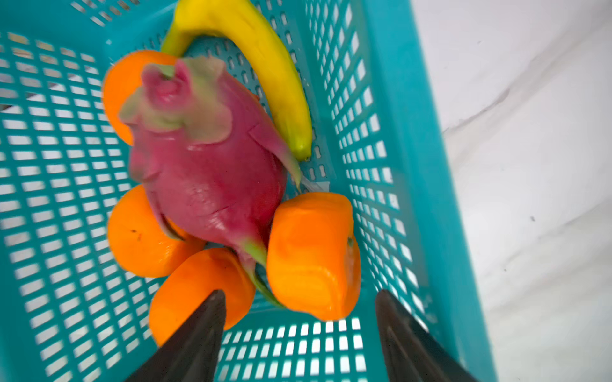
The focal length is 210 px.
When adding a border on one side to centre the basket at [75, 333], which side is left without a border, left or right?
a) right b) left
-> a
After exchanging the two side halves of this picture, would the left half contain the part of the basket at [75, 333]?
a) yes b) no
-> b
